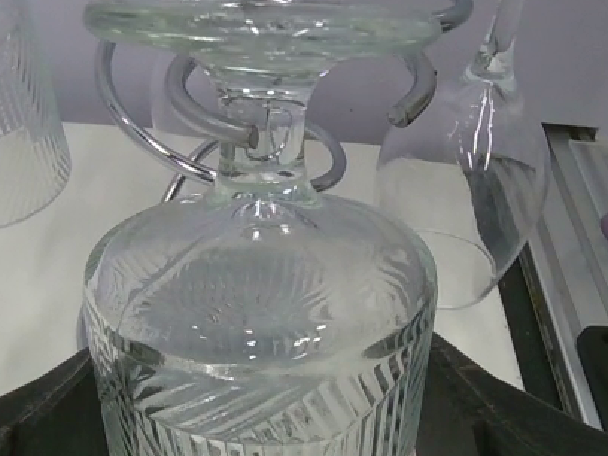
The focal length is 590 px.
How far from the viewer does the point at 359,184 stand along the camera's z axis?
435 millimetres

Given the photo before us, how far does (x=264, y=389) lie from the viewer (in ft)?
0.29

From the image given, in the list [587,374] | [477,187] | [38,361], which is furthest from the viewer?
[587,374]

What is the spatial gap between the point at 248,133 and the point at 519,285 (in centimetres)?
33.6

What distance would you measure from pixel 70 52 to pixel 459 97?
0.33 meters

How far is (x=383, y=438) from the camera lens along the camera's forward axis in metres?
0.10

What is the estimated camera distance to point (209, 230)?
0.341 feet

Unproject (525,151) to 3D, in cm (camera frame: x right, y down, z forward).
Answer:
(9.5, -3.3, 25.3)

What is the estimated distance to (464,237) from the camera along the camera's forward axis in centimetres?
27.6

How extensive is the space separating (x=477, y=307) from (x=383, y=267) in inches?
11.22

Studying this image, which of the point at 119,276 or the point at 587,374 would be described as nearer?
the point at 119,276

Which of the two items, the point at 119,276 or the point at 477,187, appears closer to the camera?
the point at 119,276

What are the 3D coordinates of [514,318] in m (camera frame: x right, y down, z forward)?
(0.136, 0.058, 0.371)

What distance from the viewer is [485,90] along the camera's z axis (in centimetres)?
23.9

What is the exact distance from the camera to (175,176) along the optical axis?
0.41m

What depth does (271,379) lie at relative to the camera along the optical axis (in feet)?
0.29

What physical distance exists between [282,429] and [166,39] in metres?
0.06
